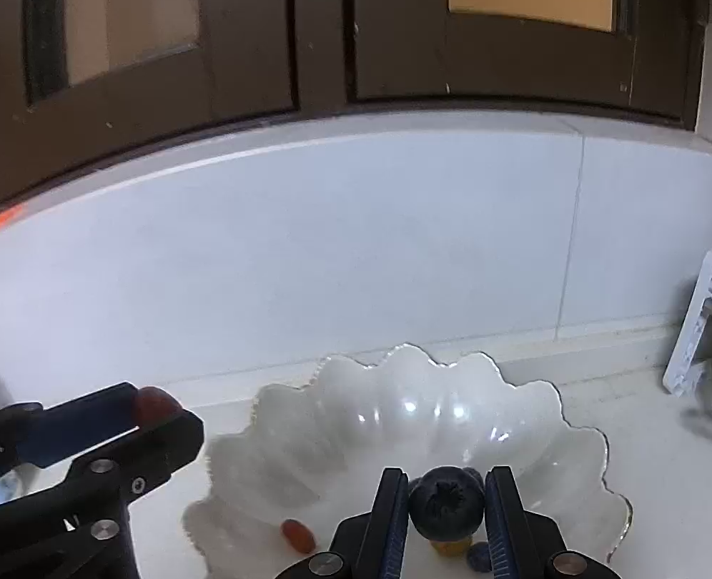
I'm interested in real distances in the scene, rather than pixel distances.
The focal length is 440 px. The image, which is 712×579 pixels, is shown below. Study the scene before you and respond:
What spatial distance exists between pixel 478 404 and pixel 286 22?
353 millimetres

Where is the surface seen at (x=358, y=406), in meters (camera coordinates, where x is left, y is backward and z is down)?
(-0.001, -0.359, 0.097)

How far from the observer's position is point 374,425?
1.166ft

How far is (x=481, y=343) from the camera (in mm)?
389

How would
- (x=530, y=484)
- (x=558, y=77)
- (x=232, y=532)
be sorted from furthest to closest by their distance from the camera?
(x=558, y=77), (x=530, y=484), (x=232, y=532)

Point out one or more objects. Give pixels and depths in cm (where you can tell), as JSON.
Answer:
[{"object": "small red fruit", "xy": [299, 535], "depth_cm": 27.5}, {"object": "scalloped glass bowl", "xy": [311, 428]}, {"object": "dark blueberry", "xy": [446, 501], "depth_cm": 10.6}]

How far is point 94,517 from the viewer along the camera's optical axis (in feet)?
0.268

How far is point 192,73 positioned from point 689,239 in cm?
48.4

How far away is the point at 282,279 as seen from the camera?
0.347 m

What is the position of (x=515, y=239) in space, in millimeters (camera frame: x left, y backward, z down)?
(-128, -343, -44)

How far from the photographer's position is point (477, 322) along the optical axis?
380mm

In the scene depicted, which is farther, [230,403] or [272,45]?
[230,403]

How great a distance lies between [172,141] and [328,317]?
0.210m

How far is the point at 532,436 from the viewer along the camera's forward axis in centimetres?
29.8

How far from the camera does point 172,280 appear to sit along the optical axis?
0.339 meters

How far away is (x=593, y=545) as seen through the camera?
0.203 metres

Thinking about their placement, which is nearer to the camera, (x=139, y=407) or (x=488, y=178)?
(x=139, y=407)

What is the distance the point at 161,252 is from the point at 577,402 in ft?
1.304
